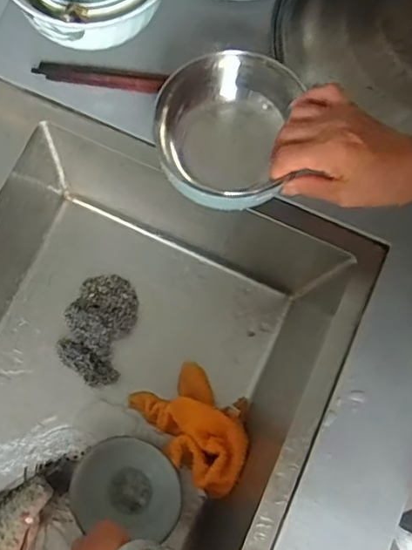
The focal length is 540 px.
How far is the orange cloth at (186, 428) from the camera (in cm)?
65.0
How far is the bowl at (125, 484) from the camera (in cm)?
64.1
